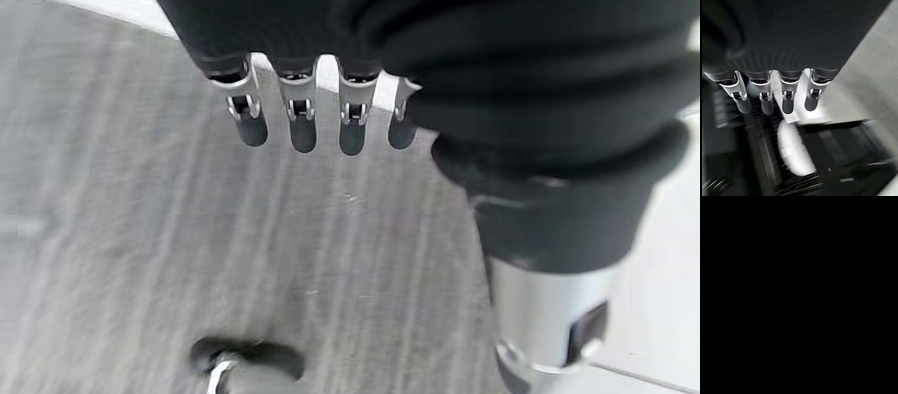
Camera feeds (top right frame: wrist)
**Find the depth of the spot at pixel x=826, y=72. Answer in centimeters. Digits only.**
8.8

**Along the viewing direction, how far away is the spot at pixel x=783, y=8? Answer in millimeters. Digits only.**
47

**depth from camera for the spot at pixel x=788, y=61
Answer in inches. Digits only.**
2.7

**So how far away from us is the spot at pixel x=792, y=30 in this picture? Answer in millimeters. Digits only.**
55

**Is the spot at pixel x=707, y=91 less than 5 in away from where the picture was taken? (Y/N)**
Y.

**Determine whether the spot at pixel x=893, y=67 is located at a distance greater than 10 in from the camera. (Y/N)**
Y.

